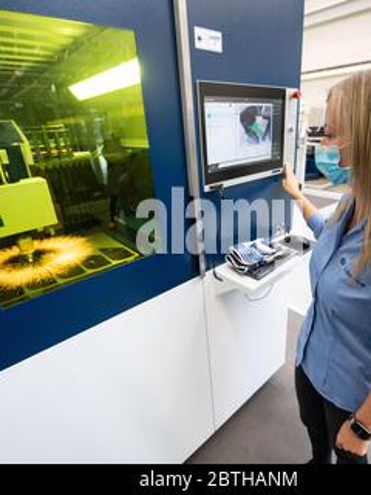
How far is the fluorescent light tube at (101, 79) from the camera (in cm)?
98.4
